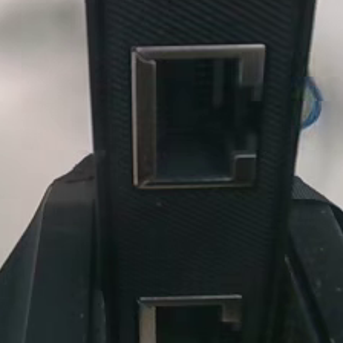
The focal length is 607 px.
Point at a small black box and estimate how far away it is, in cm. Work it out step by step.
Position in the image: (199, 143)
Endpoints: (97, 159), (294, 159)
Size in the image = 294 − 97 = 197 px
True size ≈ 2.1 cm
Distance = focal length × true size ÷ size in the image = 607 × 2.1 ÷ 197 = 6.5 cm
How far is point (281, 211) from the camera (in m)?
0.066
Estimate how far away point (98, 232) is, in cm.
6.8
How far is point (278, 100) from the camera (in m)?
0.063
